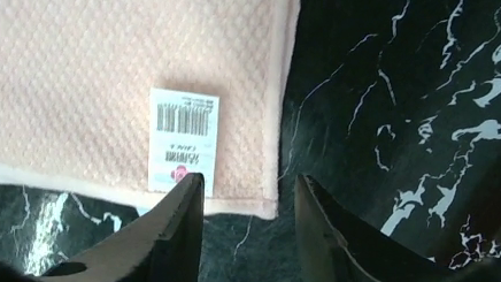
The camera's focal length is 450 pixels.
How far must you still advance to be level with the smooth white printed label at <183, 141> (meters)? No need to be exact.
0.04
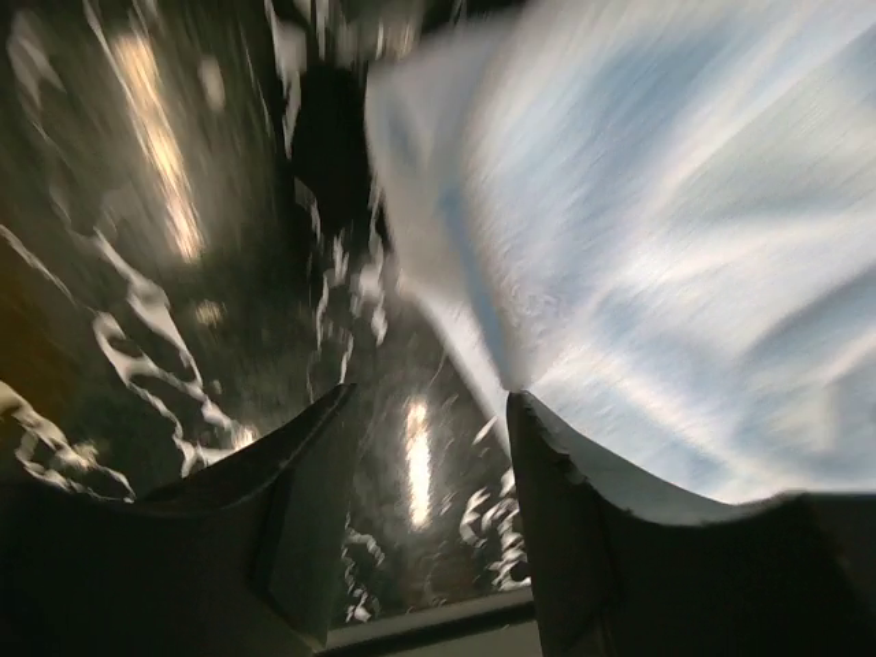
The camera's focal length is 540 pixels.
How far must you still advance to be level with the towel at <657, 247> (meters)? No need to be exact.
0.06
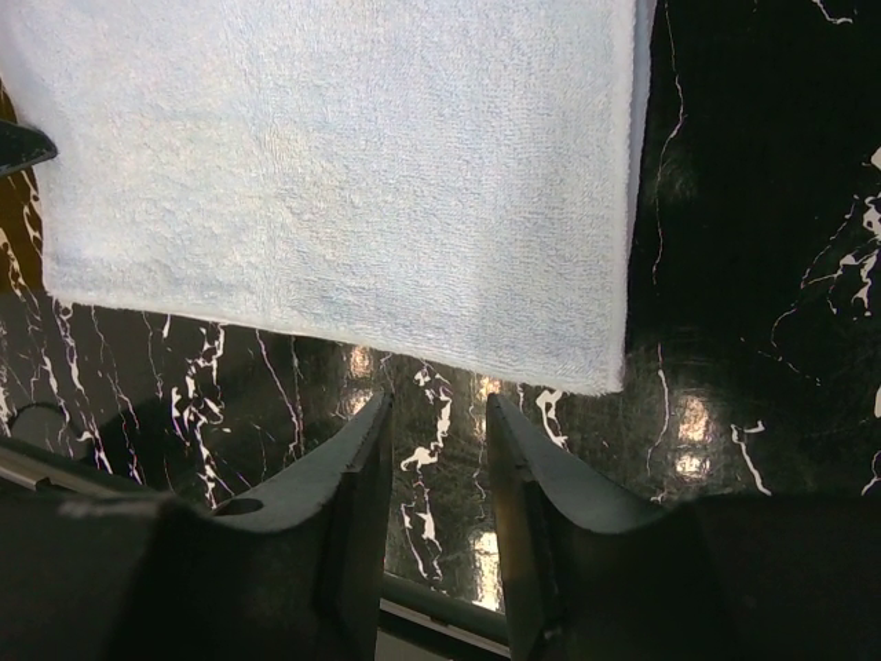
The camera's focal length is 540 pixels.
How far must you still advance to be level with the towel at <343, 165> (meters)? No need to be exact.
0.12
